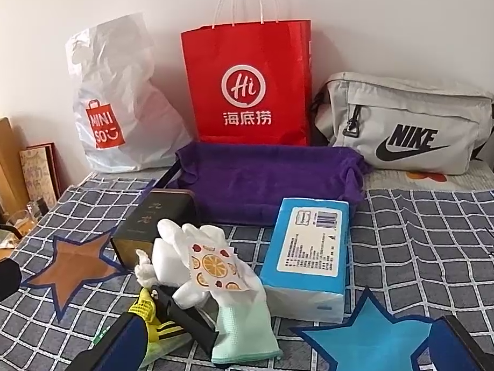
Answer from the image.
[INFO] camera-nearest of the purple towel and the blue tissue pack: The blue tissue pack.
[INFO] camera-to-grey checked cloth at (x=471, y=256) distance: 41.4 centimetres.
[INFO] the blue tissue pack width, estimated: 8.9 centimetres.
